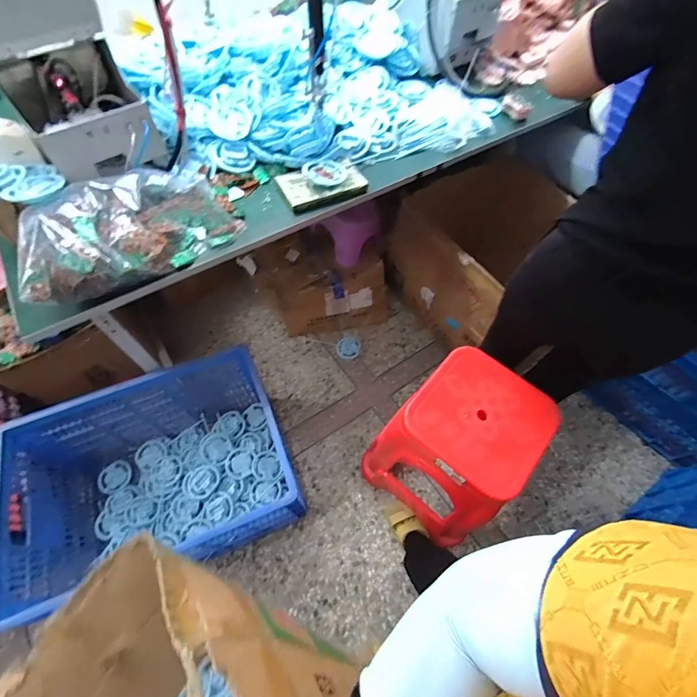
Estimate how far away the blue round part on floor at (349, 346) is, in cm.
158.2
